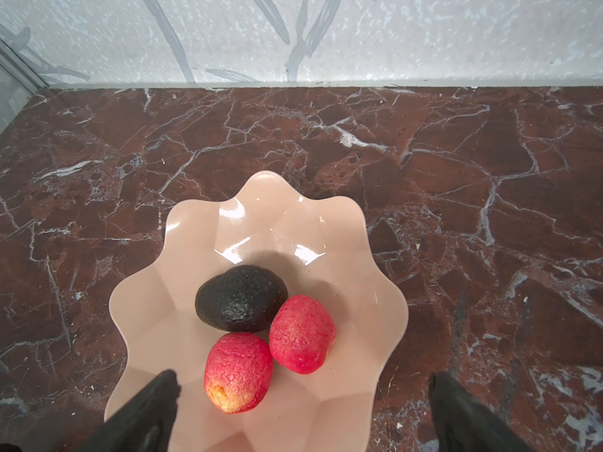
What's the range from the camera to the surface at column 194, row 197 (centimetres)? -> It's about 36.8 centimeters away.
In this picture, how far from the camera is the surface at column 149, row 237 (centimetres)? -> Approximately 35.1 centimeters.
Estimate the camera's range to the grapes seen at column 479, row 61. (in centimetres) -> I can't find the grapes in this picture.
